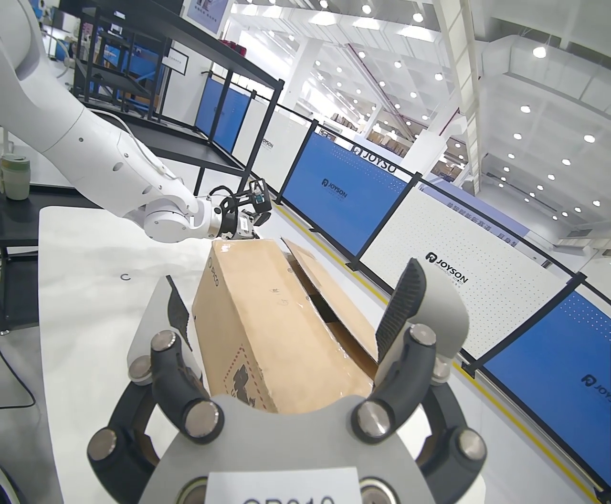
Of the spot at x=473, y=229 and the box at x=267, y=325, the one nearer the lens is the box at x=267, y=325.
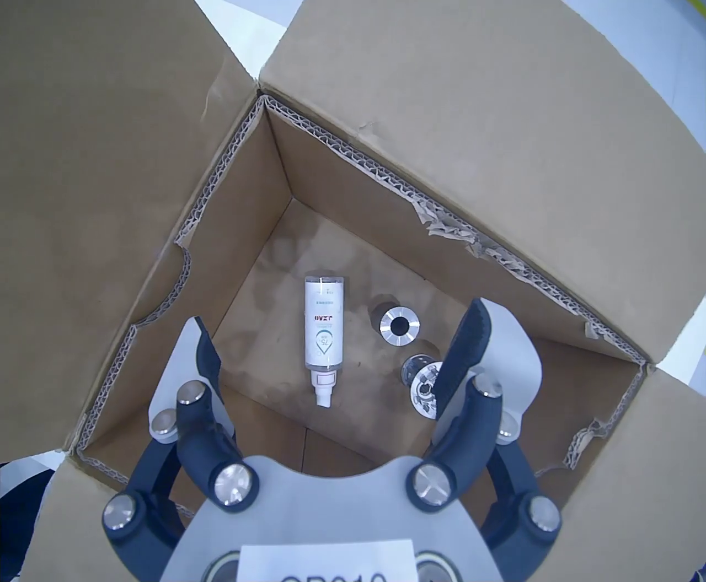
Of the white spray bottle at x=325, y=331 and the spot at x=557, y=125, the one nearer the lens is the spot at x=557, y=125.
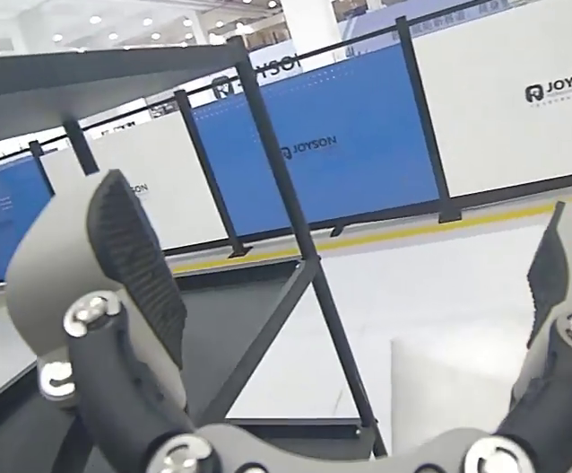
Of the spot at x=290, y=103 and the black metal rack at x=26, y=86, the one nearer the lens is the black metal rack at x=26, y=86.
